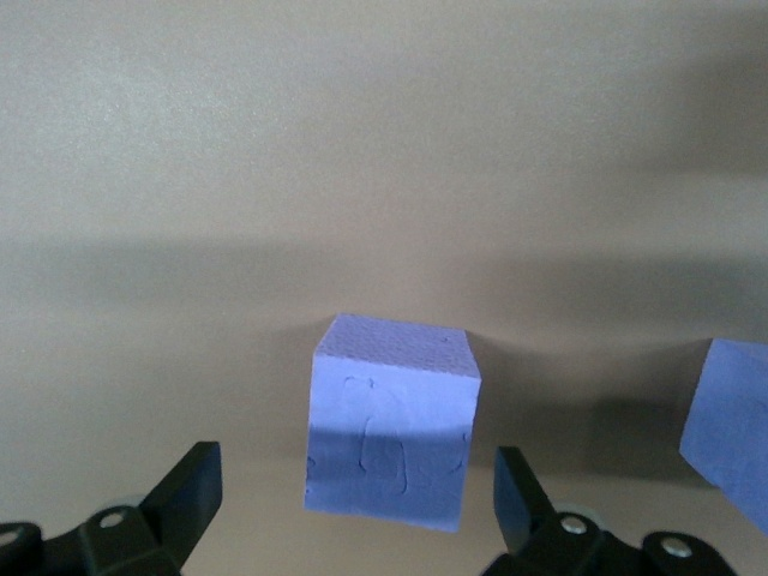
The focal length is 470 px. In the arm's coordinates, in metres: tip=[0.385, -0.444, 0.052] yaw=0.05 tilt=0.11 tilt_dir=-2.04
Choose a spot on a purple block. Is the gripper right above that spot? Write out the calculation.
Purple block: at (724, 444)
Spot straight below the gripper: (359, 465)
Gap right in the picture: about 0.151 m
Gap up in the picture: about -0.011 m (as if seen from straight overhead; perspective puts the point's pixel above the landing spot)
Picture right, in the arm's axes = (cos(yaw), sin(yaw)) = (cos(0.05), sin(0.05)) = (0.999, 0.050)
Picture up, in the arm's axes = (-sin(yaw), cos(yaw)) = (-0.050, 0.999)
Move = gap right * picture right + gap up * picture up = 0.151 * (0.999, 0.050) + (-0.011) * (-0.050, 0.999) = (0.151, -0.003) m
Goal = tip + move = (0.385, -0.444) + (0.151, -0.003) = (0.536, -0.447) m
Length of the move = sqrt(0.151^2 + (-0.003)^2) = 0.151 m
Lined up (within 0.02 m)? 0.151 >= 0.02, so no
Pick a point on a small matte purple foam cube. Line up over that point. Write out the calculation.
Small matte purple foam cube: at (396, 384)
Spot straight below the gripper: (359, 465)
Gap right in the picture: about 0.014 m
Gap up in the picture: about 0.030 m
Picture right, in the arm's axes = (cos(yaw), sin(yaw)) = (cos(0.05), sin(0.05)) = (0.999, 0.050)
Picture up, in the arm's axes = (-sin(yaw), cos(yaw)) = (-0.050, 0.999)
Move = gap right * picture right + gap up * picture up = 0.014 * (0.999, 0.050) + 0.030 * (-0.050, 0.999) = (0.012, 0.031) m
Goal = tip + move = (0.385, -0.444) + (0.012, 0.031) = (0.397, -0.413) m
Length of the move = sqrt(0.012^2 + 0.031^2) = 0.033 m
Lined up to begin with (within 0.02 m)? 0.033 >= 0.02, so no
